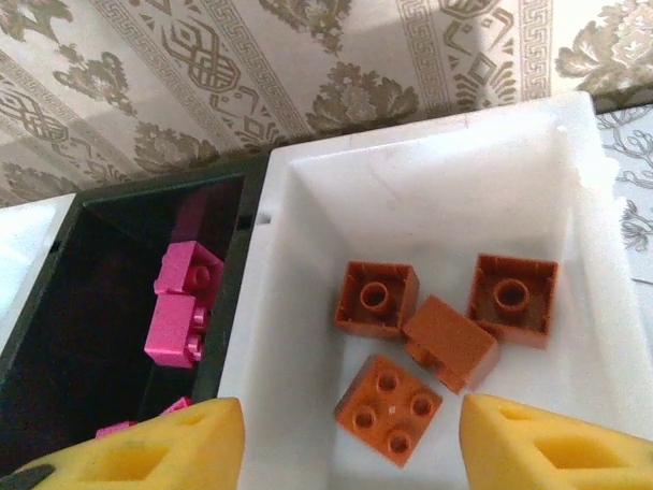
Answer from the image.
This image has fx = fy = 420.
**Question:** Which one is the hand closer to, the black bin seen at [98, 270] or the white bin seen at [451, 173]?
**Answer:** the white bin

